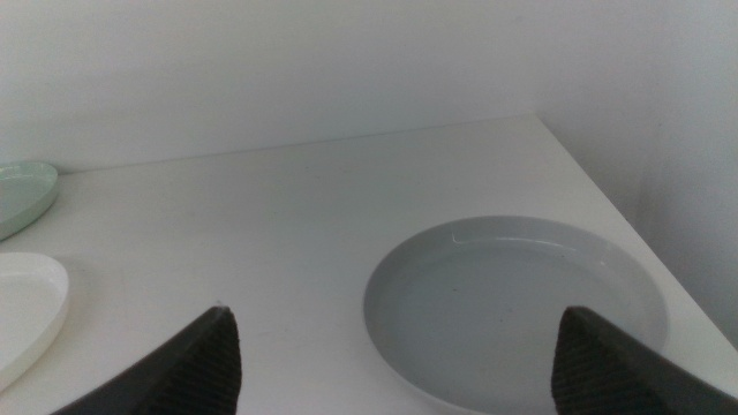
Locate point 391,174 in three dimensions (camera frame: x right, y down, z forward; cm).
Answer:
(3.2, -3.7, 54.5)

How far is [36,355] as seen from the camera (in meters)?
0.36

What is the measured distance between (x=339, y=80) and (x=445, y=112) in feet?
0.43

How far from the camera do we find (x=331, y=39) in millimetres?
570

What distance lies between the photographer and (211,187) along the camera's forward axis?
22.32 inches

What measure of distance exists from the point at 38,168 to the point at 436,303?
1.702 feet

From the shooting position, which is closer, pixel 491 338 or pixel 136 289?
pixel 491 338

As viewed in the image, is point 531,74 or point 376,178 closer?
point 376,178

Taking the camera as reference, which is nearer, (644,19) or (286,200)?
(286,200)

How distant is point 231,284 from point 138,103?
0.29 m

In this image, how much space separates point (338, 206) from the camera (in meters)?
0.50

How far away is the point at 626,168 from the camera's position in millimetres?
672

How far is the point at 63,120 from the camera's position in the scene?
23.58 inches

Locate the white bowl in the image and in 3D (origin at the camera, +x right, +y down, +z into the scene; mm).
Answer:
[23, 306], at (-265, 75, 411)

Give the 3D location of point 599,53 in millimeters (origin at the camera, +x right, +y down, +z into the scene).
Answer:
(270, -178, 595)

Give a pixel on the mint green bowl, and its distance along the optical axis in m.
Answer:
(23, 189), 0.609 m

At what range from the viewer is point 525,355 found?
31.9cm

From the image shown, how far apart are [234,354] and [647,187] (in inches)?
25.86

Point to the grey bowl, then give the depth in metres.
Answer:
(520, 301), 0.361 metres

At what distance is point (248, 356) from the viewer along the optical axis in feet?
1.13
